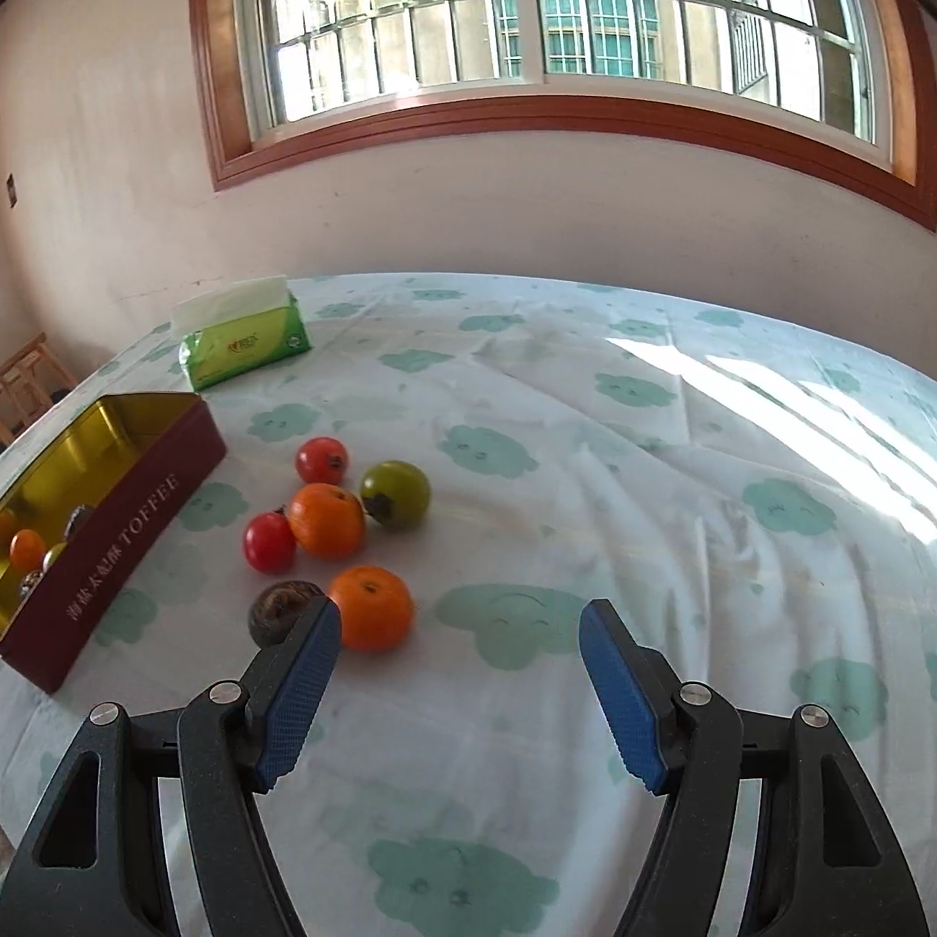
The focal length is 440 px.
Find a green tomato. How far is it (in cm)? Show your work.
Pixel: (393, 489)
Edges: (360, 495), (429, 495)
Size in the image = 429 - 360 = 69 px
Actual size ≈ 3.4 cm
Distance = focal length × actual size / size in the image = 440 × 3.4 / 69 = 21.7 cm
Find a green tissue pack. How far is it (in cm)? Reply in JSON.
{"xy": [233, 330], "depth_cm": 32.6}
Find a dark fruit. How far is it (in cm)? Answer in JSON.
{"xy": [282, 603], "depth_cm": 16.8}
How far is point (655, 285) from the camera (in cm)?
64.3
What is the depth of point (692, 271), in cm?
60.0
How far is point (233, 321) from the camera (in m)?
0.323
